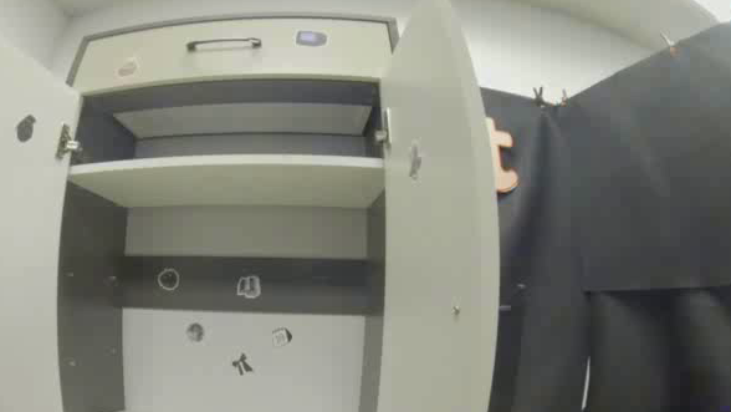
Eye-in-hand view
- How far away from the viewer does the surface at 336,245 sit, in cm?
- Looks like 78.8 cm.
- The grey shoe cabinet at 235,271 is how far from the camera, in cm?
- The grey shoe cabinet at 235,271 sits about 74.0 cm away.
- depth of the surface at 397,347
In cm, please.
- 42.3 cm from the camera.
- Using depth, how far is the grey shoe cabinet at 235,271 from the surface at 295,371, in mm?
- 254 mm
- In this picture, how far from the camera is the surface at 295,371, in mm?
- 698 mm or so.
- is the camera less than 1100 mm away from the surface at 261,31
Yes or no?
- yes
